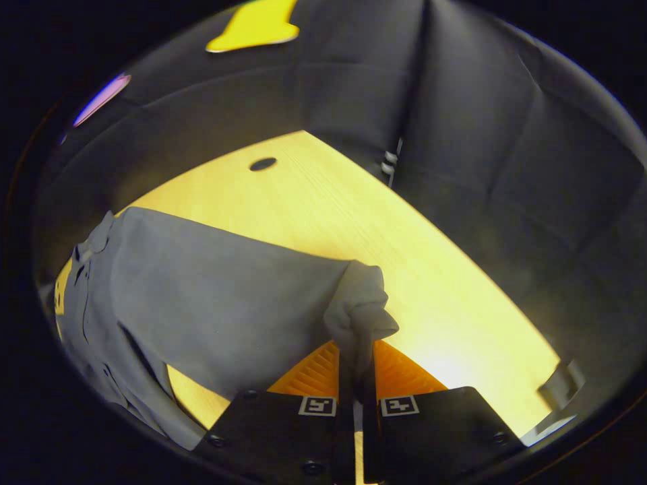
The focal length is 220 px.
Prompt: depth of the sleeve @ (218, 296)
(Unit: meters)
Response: 0.18 meters.

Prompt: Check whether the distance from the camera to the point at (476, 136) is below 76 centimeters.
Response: Yes.

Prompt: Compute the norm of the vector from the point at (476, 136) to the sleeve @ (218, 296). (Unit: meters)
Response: 0.53 meters.

